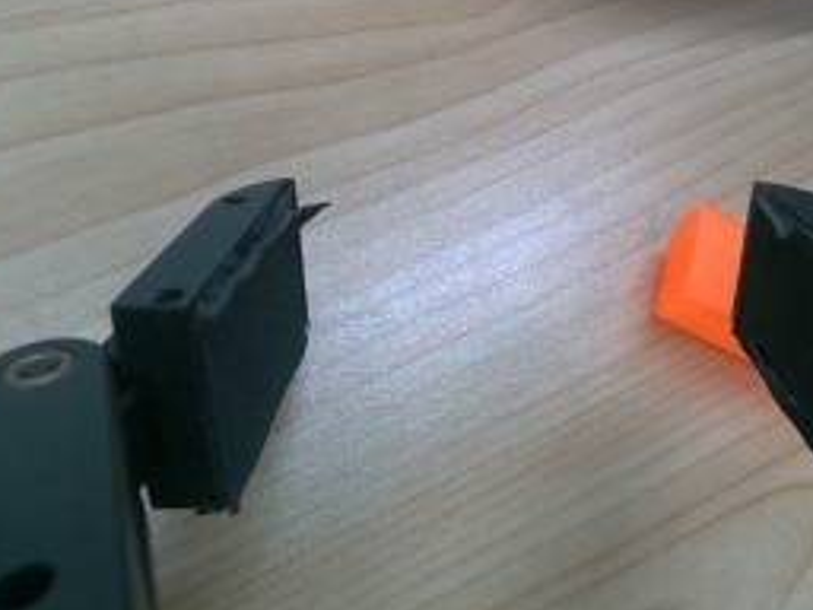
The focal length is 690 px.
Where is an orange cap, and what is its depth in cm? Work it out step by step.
Pixel: (700, 268)
Endpoints: (700, 204), (700, 335)
Apparent size = 335 - 204 = 131 px
True size ≈ 2.4 cm
Distance from the camera = focal length × true size / apparent size = 690 × 2.4 / 131 = 12.6 cm
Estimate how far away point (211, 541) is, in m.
0.093
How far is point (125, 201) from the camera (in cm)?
11.3
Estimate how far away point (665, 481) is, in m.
0.116
